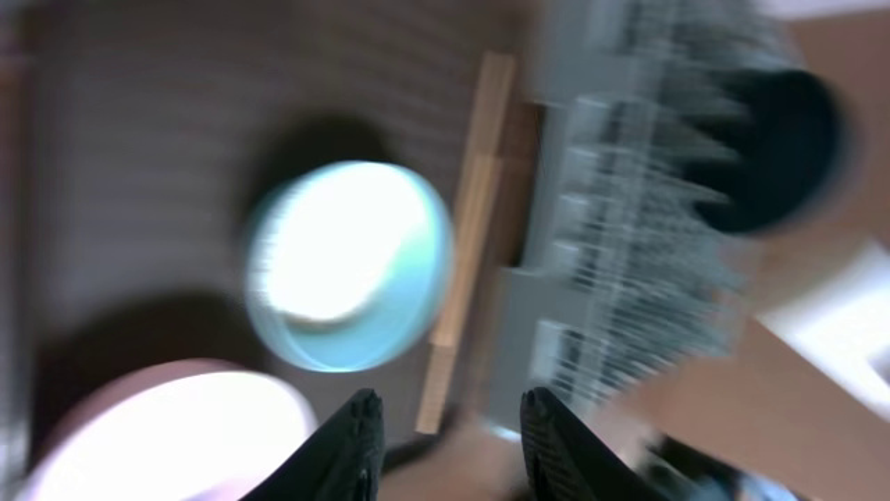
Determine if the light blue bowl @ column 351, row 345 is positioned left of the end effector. Yes.
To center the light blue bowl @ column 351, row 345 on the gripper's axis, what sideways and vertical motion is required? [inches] 2.4 to the left, then 4.1 down
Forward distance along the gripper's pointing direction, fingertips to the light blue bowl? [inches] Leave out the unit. 6.1
